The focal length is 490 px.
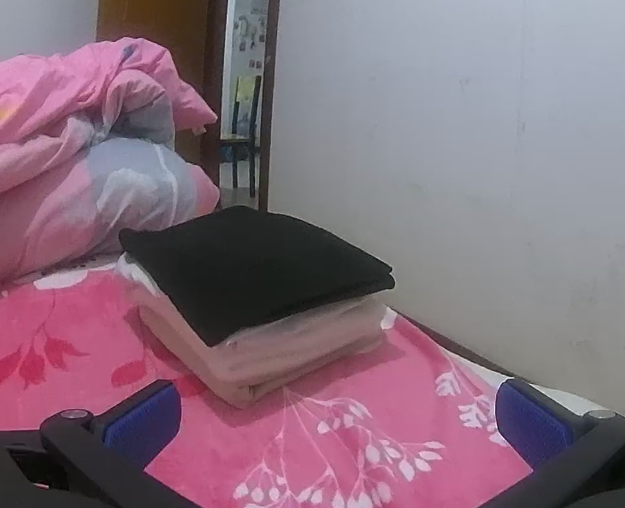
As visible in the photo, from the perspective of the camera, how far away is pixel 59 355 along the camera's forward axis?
1.829ft

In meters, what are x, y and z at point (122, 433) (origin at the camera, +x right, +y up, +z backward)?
(-0.042, -0.039, -0.098)

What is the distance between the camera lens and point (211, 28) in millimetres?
2623

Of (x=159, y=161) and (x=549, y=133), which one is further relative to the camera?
(x=549, y=133)

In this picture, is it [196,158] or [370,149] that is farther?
[196,158]

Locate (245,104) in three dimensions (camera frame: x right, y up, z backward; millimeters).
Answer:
(-494, 1082, -3450)

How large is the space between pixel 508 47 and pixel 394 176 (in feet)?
1.947

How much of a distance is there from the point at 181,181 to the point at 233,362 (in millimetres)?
551

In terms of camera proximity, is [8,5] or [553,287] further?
[8,5]

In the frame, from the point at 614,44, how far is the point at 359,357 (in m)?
0.989

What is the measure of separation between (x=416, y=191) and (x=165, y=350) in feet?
3.770

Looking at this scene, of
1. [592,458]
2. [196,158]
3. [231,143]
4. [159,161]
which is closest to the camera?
[592,458]

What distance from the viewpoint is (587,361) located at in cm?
113.5

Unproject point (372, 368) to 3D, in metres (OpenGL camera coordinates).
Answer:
(0.068, -0.132, -0.556)

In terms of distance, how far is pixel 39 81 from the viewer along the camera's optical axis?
73.9 cm

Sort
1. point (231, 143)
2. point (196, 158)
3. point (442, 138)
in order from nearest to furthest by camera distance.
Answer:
1. point (442, 138)
2. point (196, 158)
3. point (231, 143)

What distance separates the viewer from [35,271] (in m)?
0.747

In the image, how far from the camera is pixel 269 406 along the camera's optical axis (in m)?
0.492

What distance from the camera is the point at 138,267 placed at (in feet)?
1.842

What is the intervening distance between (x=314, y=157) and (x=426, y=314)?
30.82 inches

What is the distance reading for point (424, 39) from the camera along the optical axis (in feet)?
4.657

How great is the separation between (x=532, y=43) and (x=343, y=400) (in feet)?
3.630

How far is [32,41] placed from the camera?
204.6cm
